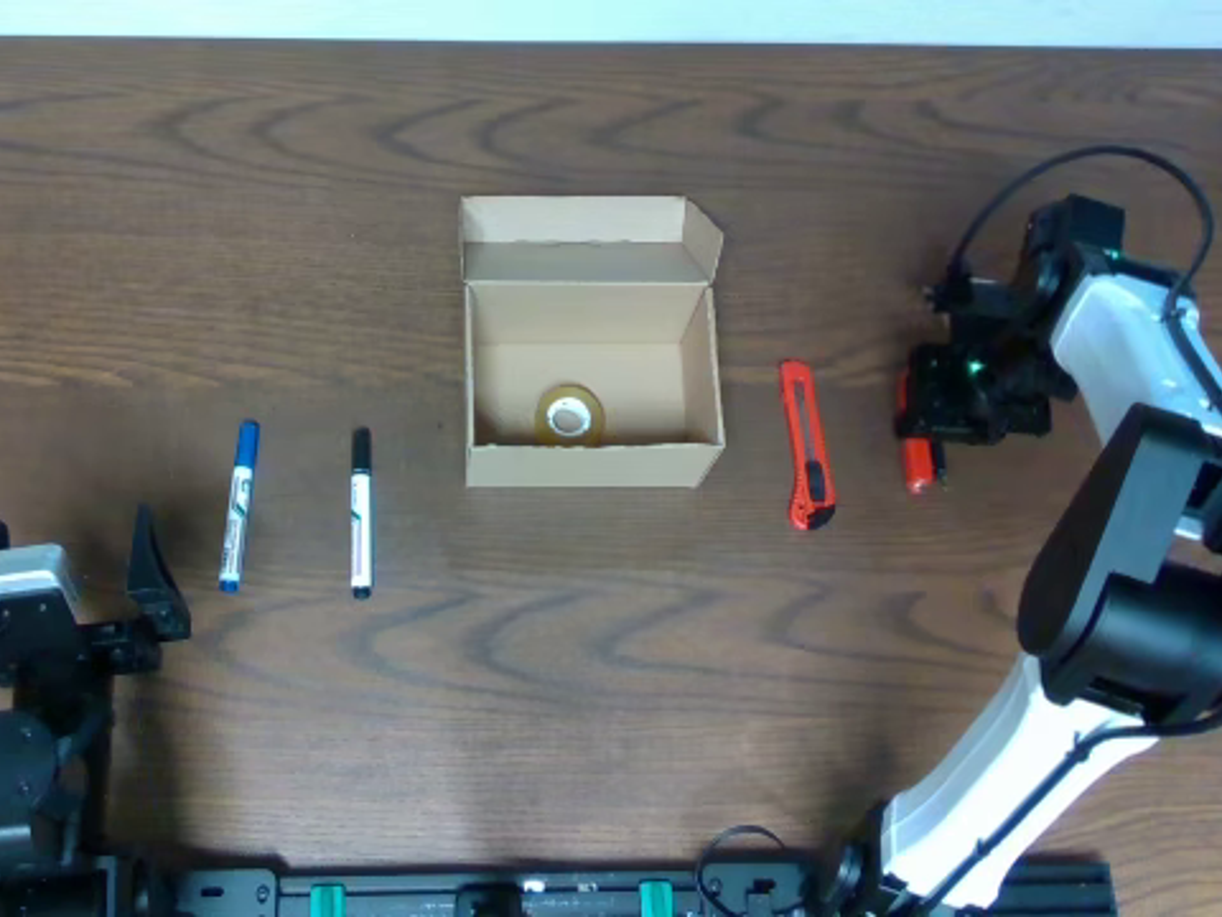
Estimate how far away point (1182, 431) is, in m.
0.510
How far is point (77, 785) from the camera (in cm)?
61.8
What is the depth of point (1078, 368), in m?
0.654
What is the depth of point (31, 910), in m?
0.618
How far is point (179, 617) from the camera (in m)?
0.720
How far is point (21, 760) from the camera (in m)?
0.582
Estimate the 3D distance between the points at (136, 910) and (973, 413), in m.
0.654
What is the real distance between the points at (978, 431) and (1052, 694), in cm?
34.7
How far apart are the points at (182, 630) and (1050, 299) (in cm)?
56.9
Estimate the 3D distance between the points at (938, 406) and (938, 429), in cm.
1.7
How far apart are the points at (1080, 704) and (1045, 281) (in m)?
0.273
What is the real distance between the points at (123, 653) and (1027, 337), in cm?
59.7
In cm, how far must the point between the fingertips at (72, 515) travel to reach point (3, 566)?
5.4
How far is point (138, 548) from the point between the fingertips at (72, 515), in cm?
6.7
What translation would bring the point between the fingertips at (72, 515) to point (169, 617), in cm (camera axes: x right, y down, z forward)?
7.2, 6.1, -3.8
